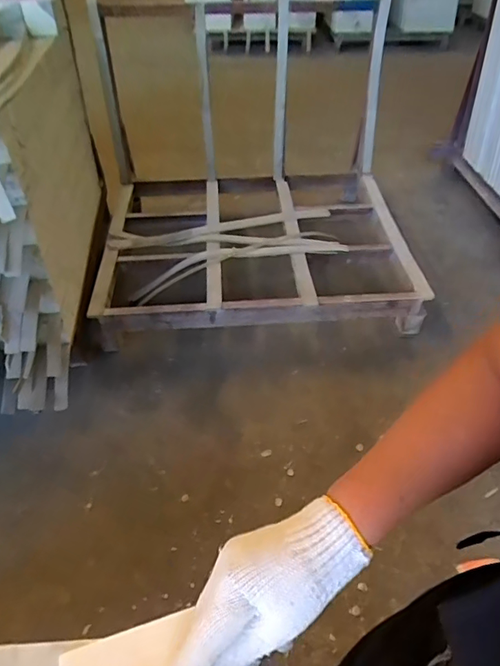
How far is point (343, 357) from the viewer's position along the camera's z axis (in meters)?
1.789

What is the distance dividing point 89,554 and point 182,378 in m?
0.608

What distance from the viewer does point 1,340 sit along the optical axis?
1.188m

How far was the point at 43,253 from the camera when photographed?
1.335 meters

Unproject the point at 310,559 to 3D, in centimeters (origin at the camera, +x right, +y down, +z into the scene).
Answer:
(4.2, 15.5, 31.7)

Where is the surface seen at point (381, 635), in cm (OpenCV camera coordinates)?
(13.1, 30.1, 46.3)

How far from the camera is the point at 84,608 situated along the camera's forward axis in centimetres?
110.0

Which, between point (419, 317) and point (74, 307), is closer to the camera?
point (74, 307)

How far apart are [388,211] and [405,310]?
0.619 metres

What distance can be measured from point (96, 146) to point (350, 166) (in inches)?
52.57

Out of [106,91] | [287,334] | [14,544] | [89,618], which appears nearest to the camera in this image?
[89,618]

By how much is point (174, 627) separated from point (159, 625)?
12 mm

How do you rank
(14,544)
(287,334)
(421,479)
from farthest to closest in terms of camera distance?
(287,334) → (14,544) → (421,479)

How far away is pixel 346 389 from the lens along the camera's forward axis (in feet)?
4.879

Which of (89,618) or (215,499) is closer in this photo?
(89,618)

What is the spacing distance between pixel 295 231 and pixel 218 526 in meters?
1.261

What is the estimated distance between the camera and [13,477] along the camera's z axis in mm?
1349

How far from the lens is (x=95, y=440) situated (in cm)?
148.2

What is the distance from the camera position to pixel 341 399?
1488mm

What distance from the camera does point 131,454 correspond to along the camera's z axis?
1.491m

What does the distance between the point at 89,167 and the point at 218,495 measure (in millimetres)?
1476

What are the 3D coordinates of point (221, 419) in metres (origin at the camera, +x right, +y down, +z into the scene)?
(-0.092, 0.280, 1.508)

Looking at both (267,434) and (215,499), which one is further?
(267,434)
